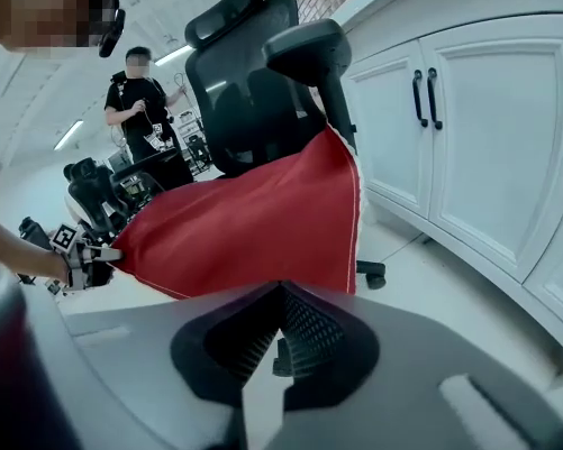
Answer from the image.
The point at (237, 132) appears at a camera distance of 520 millimeters.
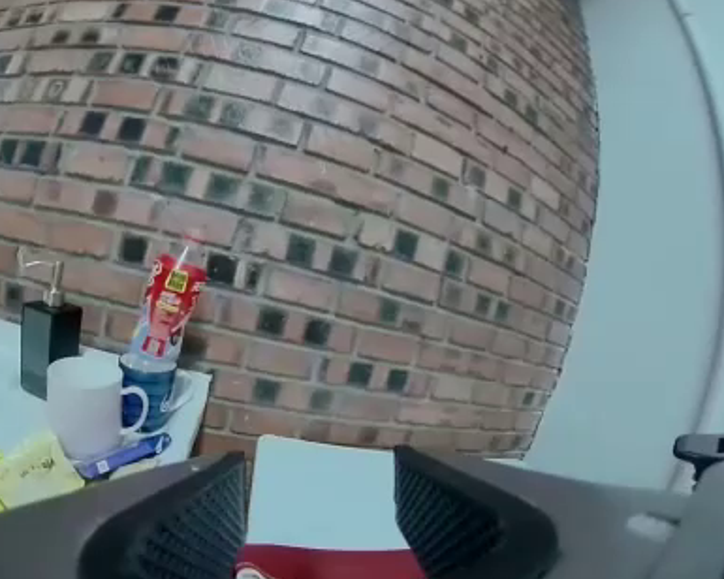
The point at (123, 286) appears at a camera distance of 342 millimeters.
